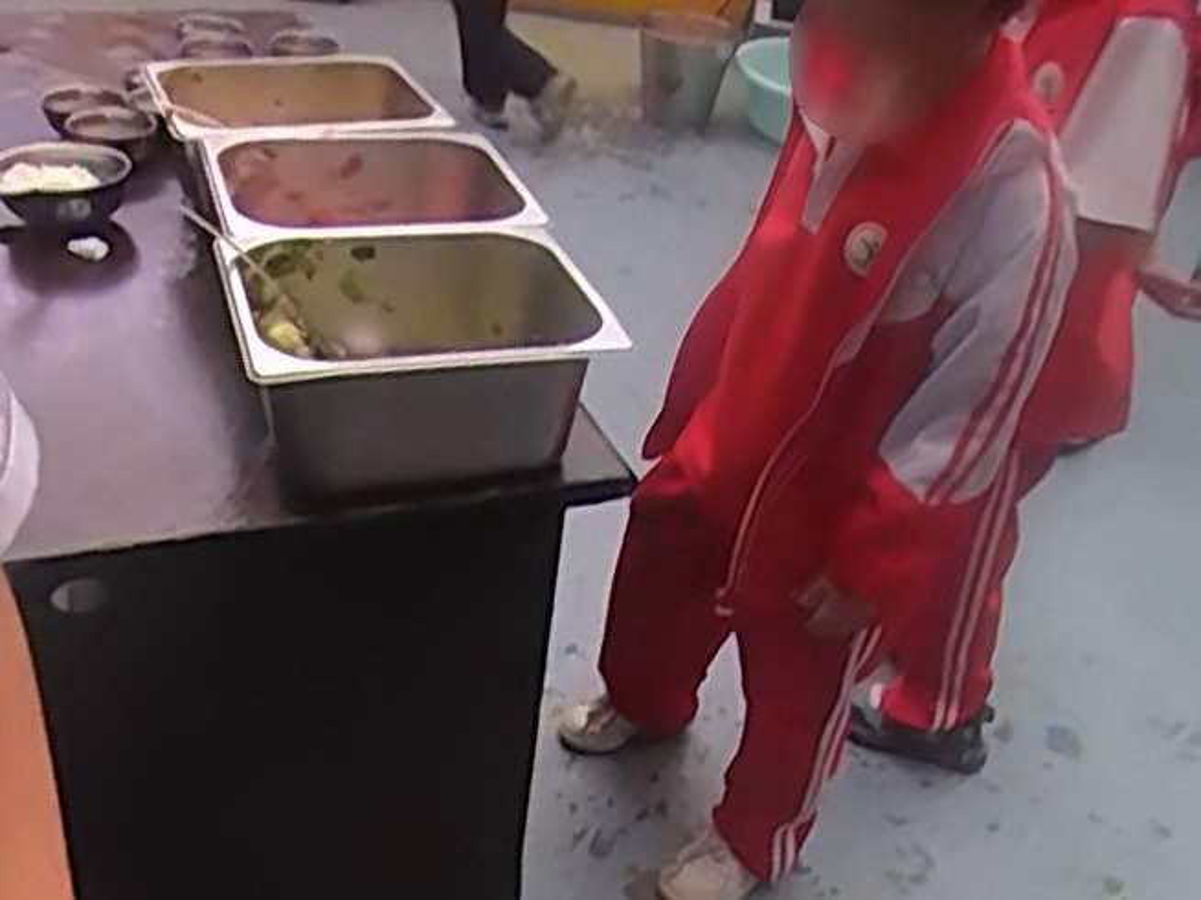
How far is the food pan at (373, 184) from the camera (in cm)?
133.0
